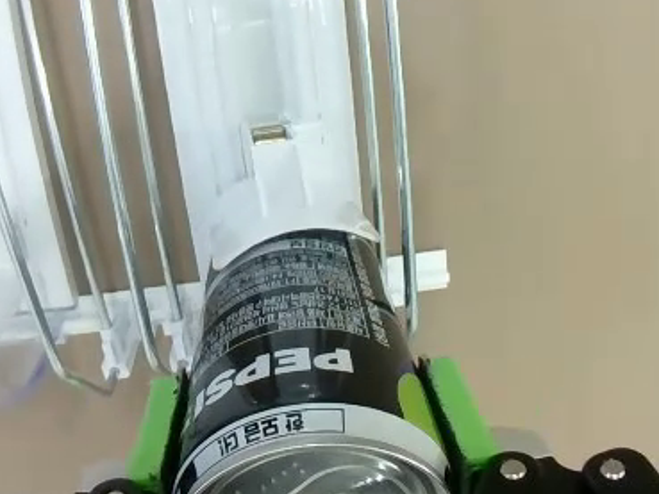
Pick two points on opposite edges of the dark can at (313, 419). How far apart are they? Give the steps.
Actual size ≈ 4.6 cm
Endpoints: (183, 434), (427, 407)
Size in the image = √((427 − 183)² + (434 − 407)²) = 245 px
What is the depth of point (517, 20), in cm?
22.6
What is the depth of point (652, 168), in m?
0.251
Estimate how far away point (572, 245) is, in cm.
26.1
